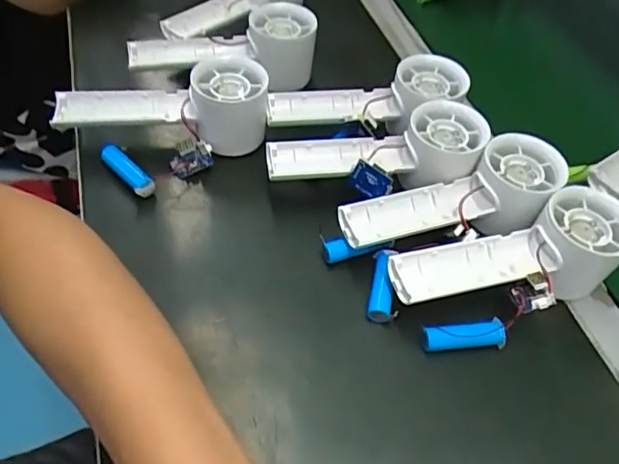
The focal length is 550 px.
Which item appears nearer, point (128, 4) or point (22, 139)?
point (128, 4)

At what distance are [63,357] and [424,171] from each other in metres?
0.26

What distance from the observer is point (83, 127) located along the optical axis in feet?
1.32

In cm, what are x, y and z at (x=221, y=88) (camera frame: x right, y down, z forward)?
(-6.7, -11.0, 41.8)

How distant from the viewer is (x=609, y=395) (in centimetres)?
32.7

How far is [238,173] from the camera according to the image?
0.43 meters

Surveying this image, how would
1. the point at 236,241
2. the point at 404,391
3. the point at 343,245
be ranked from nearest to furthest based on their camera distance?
the point at 404,391
the point at 343,245
the point at 236,241

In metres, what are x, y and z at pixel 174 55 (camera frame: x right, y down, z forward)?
(-0.121, -0.159, 0.489)

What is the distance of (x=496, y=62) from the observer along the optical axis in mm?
737

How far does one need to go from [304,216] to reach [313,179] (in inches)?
1.18

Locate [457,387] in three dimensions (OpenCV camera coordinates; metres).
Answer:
(0.090, 0.095, 0.334)

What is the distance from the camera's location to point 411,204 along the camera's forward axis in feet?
1.25

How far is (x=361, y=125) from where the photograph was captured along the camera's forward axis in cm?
41.3

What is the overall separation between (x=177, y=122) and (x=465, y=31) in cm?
44.6

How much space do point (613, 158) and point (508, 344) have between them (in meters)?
0.21

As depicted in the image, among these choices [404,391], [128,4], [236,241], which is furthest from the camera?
[128,4]

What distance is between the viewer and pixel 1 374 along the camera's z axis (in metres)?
1.03

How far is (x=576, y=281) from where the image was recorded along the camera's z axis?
353 millimetres

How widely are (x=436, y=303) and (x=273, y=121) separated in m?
0.20

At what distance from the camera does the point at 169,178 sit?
1.321 feet

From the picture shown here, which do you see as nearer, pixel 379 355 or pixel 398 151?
pixel 379 355

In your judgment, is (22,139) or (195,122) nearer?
(195,122)

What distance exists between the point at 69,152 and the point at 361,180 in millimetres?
516
